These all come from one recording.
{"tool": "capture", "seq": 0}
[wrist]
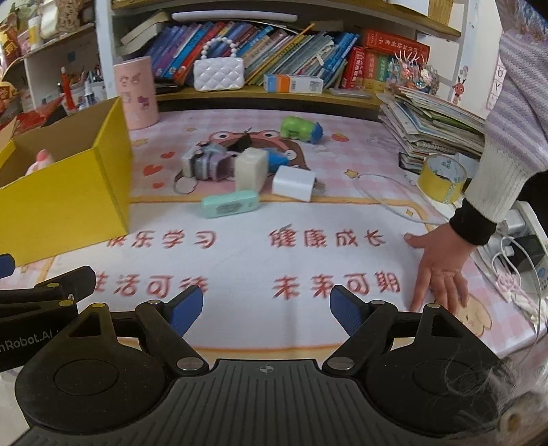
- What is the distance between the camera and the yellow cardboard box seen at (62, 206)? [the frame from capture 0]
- 8.2 inches
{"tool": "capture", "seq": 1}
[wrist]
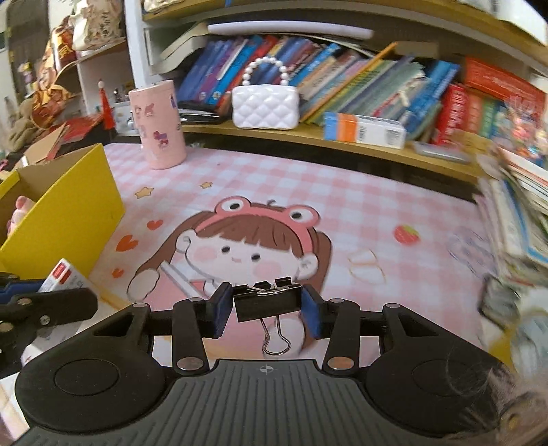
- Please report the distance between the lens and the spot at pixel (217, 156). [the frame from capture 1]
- 18.8 inches
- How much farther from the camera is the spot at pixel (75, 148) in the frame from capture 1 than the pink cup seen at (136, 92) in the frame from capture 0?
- 4.6 inches
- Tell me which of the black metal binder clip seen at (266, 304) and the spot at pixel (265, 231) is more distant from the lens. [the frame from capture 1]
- the spot at pixel (265, 231)
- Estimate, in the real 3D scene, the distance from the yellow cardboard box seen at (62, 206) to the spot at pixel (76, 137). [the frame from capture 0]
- 8.2 inches
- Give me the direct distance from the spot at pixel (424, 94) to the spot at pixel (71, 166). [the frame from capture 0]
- 23.4 inches
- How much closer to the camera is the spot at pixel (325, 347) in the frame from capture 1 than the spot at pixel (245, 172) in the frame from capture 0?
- 4.4 inches
